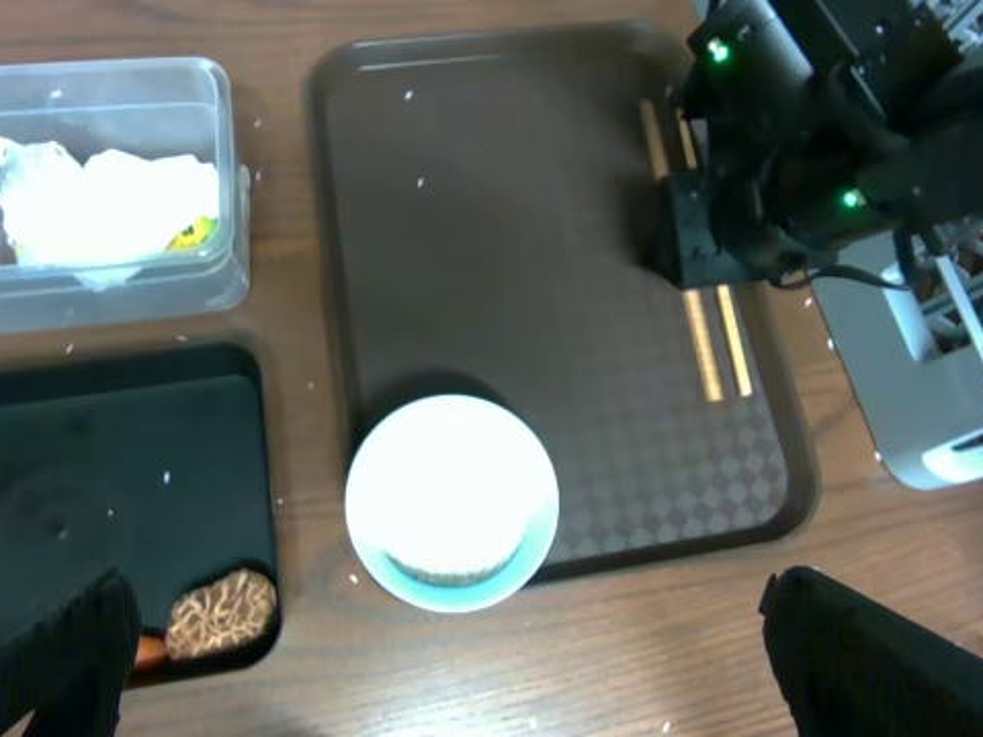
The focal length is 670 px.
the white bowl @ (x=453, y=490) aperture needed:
120 mm
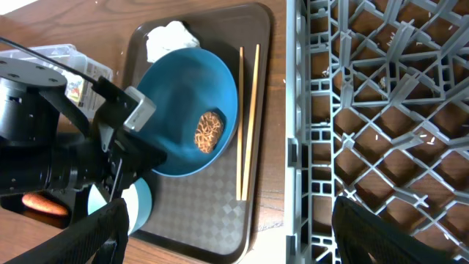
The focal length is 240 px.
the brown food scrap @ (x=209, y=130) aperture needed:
38 mm
